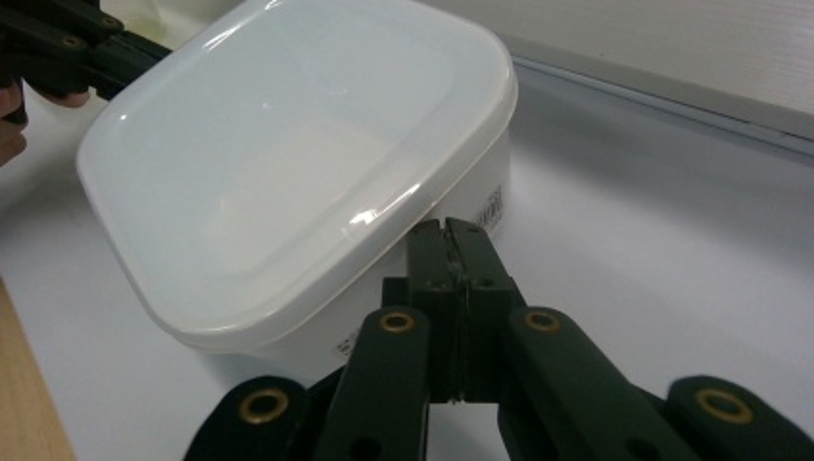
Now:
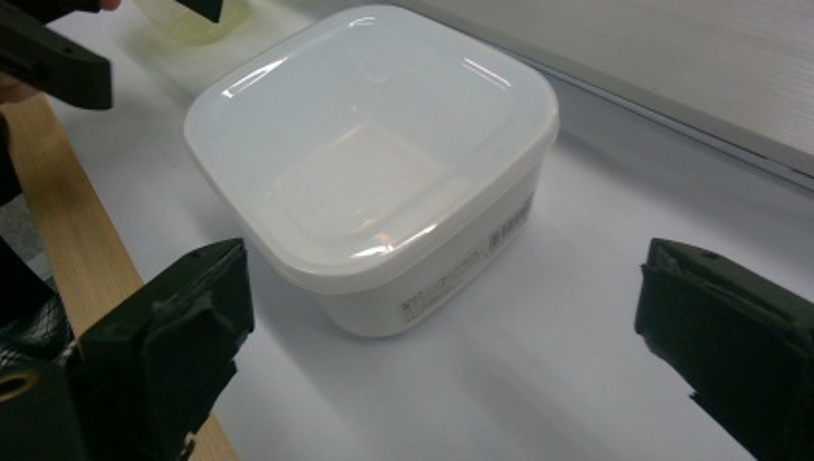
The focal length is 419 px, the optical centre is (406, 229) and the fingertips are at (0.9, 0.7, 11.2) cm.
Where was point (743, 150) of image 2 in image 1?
[722, 117]
